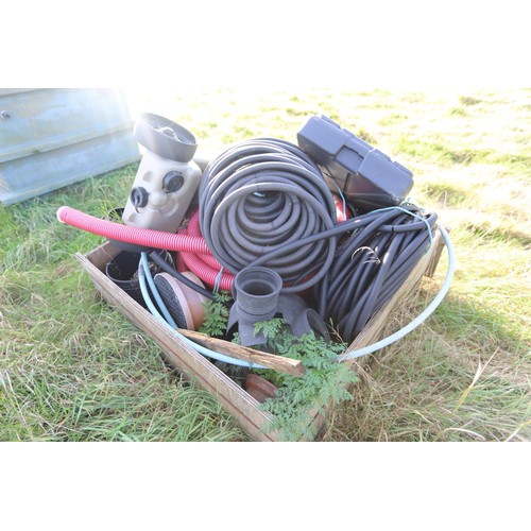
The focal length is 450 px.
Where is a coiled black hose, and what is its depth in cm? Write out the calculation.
Location: (365, 262)
Opposite edges: (319, 305), (435, 213)
Size in the image = √((435 - 319)² + (305 - 213)²) = 148 px
Real size ≈ 49.5 cm
Depth = focal length · real size / size in the image = 450 · 49.5 / 148 = 150.5 cm
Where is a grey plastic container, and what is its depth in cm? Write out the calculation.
Location: (355, 166)
Opposite edges: (303, 127), (403, 200)
Size in the image = √((403 - 303)² + (200 - 127)²) = 124 px
Real size ≈ 44.2 cm
Depth = focal length · real size / size in the image = 450 · 44.2 / 124 = 160.4 cm
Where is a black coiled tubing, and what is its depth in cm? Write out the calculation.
Location: (268, 210)
Opposite edges: (224, 152), (319, 278)
Size in the image = √((319 - 224)² + (278 - 152)²) = 158 px
Real size ≈ 52.5 cm
Depth = focal length · real size / size in the image = 450 · 52.5 / 158 = 149.5 cm
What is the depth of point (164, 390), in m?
1.61
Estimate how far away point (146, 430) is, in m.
1.51
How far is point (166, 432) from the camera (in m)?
1.51
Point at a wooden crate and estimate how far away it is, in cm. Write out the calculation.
Location: (206, 367)
Opposite edges: (104, 297), (372, 342)
Size in the image = √((372 - 104)² + (342 - 297)²) = 272 px
Real size ≈ 93.2 cm
Depth = focal length · real size / size in the image = 450 · 93.2 / 272 = 154.2 cm
